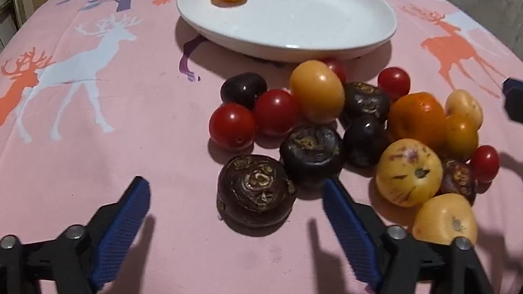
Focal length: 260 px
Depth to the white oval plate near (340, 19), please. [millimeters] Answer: 286 mm
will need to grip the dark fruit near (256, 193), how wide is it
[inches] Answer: 1.6 in
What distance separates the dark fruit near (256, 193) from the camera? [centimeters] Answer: 12.5 cm
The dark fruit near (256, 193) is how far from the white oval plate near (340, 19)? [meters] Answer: 0.255 m
